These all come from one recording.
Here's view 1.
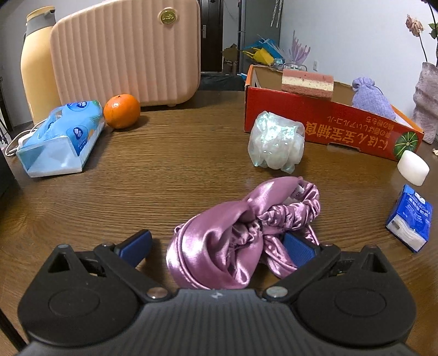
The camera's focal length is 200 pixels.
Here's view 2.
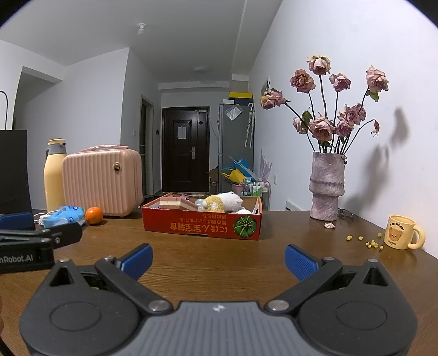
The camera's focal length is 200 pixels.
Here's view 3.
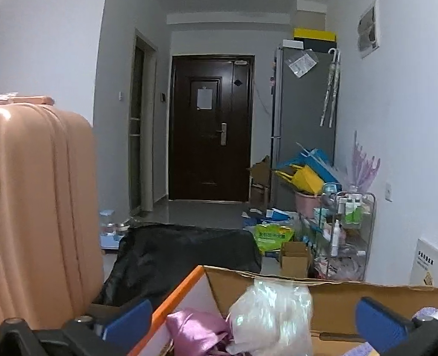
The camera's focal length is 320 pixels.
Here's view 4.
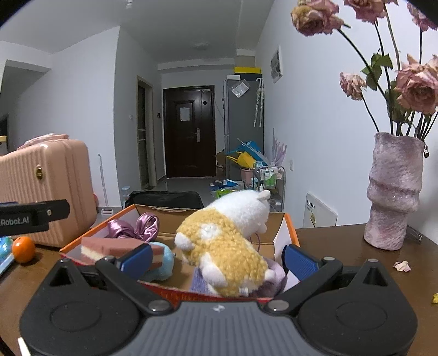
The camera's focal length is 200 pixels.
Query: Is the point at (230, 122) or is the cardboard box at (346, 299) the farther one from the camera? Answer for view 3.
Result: point at (230, 122)
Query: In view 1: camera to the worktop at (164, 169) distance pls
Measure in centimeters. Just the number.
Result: 22.3
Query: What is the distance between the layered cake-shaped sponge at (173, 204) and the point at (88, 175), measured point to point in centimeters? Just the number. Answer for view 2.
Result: 36.2
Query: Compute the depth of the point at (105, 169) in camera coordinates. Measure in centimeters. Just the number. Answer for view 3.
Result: 271.9
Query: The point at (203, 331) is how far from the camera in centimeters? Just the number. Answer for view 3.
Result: 21.1
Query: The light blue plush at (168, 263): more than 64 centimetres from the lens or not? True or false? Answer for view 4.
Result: False
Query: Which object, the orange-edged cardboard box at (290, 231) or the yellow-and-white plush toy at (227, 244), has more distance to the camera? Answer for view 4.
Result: orange-edged cardboard box
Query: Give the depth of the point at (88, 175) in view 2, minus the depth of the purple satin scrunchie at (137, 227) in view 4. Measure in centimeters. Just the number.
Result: 24.9
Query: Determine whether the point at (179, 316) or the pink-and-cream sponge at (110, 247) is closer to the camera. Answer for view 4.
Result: point at (179, 316)
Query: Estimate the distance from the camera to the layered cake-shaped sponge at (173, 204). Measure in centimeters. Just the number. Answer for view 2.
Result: 52.3
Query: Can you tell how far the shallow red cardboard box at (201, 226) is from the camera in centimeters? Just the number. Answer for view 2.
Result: 52.5
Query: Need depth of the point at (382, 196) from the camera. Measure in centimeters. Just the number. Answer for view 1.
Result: 19.5
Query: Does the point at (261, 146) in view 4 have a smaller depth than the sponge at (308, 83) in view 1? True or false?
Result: False
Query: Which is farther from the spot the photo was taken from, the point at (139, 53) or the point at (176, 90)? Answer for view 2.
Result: point at (176, 90)
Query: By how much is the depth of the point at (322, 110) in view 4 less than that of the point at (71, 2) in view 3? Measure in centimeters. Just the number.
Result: 126.6
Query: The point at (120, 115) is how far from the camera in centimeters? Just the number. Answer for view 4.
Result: 242.7
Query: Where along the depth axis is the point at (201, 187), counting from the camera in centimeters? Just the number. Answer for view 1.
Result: 20.3
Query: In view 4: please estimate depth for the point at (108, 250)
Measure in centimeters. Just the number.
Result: 19.3
